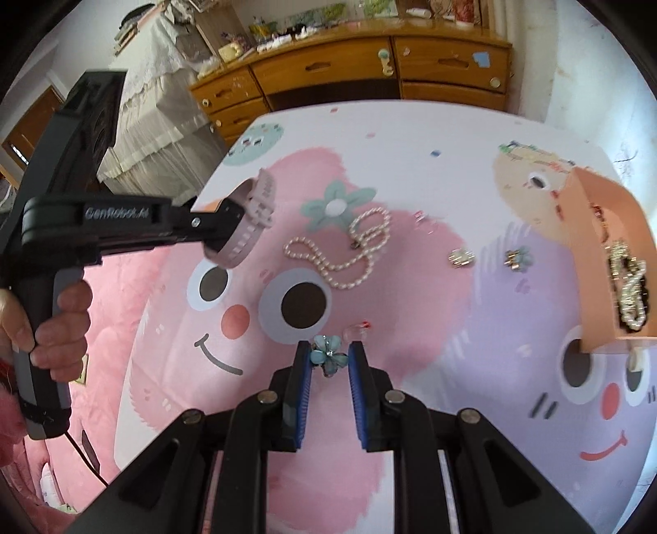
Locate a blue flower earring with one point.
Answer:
(327, 354)

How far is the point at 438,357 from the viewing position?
0.535 feet

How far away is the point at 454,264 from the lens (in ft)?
0.614

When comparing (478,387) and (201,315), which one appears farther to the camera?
(201,315)

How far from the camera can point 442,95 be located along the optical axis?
0.545 meters

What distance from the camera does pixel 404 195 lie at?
0.229 m

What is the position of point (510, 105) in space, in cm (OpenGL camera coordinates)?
(53.5, 52.8, -45.7)

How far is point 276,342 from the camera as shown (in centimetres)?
20.3

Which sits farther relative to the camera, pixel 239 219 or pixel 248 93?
pixel 248 93

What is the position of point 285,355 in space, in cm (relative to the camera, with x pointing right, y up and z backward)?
(-3.6, -5.9, -19.6)

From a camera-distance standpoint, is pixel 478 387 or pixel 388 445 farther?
pixel 478 387

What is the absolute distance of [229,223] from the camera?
6.18 inches

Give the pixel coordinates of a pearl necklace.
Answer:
(338, 266)

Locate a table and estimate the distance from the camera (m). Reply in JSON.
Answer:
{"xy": [411, 136], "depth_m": 0.266}

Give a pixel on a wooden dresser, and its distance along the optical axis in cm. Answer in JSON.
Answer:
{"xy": [353, 70], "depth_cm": 56.2}

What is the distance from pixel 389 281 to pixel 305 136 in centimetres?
25.9

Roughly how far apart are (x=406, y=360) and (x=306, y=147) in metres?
0.289

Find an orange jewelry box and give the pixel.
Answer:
(608,222)

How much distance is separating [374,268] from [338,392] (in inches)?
4.06

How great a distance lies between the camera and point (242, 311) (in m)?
0.224

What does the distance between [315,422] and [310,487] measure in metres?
0.057

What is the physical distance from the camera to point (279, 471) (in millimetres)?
155
